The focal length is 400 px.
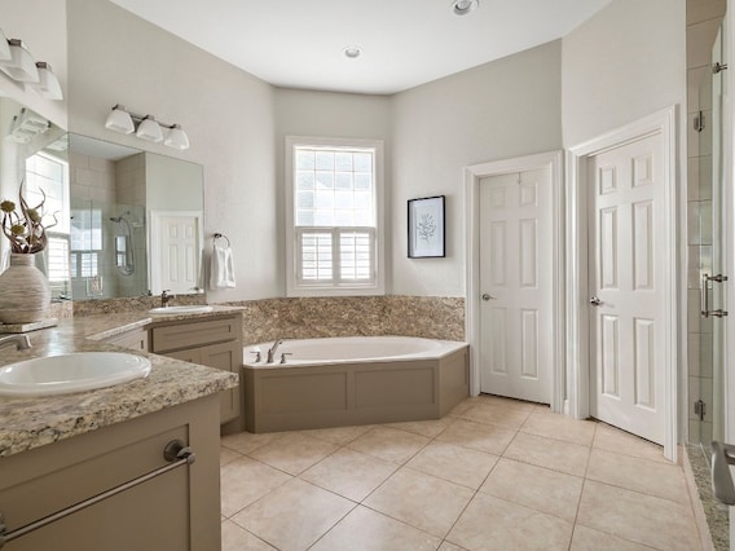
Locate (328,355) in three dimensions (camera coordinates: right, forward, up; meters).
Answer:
(-0.37, 3.65, -0.74)

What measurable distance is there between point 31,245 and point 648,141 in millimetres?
3563

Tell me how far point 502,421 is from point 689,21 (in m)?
2.71

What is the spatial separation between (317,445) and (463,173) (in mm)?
2561

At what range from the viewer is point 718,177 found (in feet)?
6.64

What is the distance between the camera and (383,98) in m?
3.98

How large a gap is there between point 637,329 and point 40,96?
3860 millimetres

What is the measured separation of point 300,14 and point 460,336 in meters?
2.84

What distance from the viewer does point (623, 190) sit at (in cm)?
279

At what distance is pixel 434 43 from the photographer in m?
3.15

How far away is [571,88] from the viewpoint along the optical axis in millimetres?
3105

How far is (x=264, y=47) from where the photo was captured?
313 centimetres

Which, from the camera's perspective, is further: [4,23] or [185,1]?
[185,1]

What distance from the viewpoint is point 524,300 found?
3411 mm

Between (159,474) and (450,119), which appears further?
(450,119)

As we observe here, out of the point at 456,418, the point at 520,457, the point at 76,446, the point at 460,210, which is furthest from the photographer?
the point at 460,210

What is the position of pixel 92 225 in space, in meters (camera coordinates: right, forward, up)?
(-1.80, 2.53, 0.32)

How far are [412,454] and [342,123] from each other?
3.00 meters

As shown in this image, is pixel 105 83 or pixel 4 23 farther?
pixel 105 83

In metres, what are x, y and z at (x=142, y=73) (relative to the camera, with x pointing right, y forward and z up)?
(-1.61, 2.79, 1.45)

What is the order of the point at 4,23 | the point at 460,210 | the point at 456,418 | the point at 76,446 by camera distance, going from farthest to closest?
the point at 460,210, the point at 456,418, the point at 4,23, the point at 76,446

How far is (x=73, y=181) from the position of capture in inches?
95.1

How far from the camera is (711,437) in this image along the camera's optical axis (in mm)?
2194
